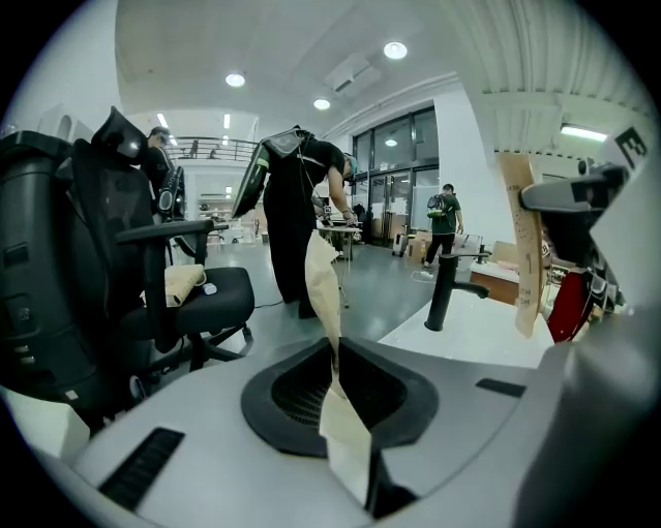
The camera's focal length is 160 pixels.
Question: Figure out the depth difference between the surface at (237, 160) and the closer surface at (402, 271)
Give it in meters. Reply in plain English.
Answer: 1.96 meters behind.

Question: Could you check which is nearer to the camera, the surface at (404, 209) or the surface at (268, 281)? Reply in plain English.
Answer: The surface at (268, 281) is closest.

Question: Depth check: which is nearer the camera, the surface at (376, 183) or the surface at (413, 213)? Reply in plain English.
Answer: The surface at (413, 213) is closest.

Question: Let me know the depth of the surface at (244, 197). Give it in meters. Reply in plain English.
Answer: Depth: 0.71 meters.

